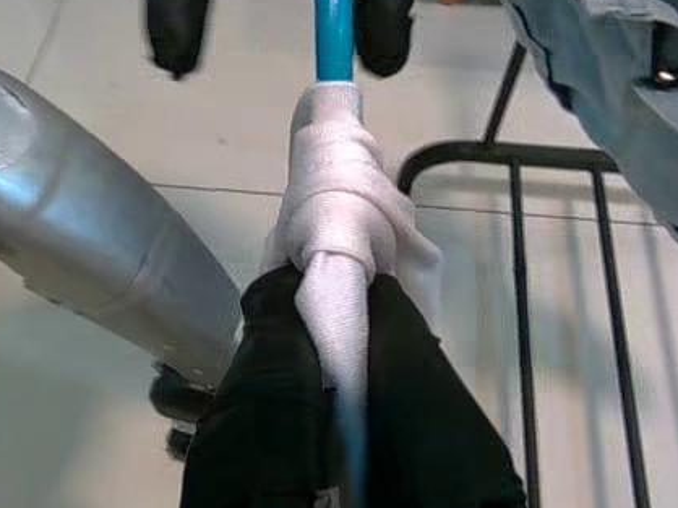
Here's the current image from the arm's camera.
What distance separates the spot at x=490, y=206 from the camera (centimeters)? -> 91.2cm.
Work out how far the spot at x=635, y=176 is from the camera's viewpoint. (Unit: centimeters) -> 42.5cm.
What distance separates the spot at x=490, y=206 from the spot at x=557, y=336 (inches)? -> 7.6in.
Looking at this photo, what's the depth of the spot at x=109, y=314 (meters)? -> 0.380m.
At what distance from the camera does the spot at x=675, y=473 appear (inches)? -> 29.5in.
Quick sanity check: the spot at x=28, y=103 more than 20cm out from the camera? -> Yes.
